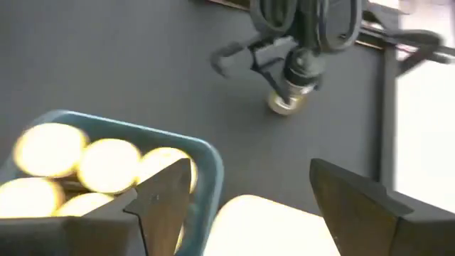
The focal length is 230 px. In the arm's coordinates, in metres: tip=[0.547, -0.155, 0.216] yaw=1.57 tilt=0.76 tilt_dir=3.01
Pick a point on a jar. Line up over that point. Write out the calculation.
Jar: at (286, 104)
Where the gripper would land: (217, 204)
Offset right in the image ≈ 0.095 m
Offset up in the image ≈ 0.136 m
Image right, in the arm's axes = (cos(yaw), sin(yaw)) = (cos(1.57), sin(1.57)) = (0.001, 1.000)
Image up, in the arm's axes = (-sin(yaw), cos(yaw)) = (-1.000, 0.001)
Move = offset right * image right + offset up * image up = 0.095 * (0.001, 1.000) + 0.136 * (-1.000, 0.001) = (-0.136, 0.095) m
Goal = tip + move = (0.547, -0.155) + (-0.136, 0.095) = (0.411, -0.060) m
Length of the move = sqrt((-0.136)^2 + 0.095^2) = 0.166 m
Lined up before the move (within 0.02 m)? 0.166 >= 0.02, so no
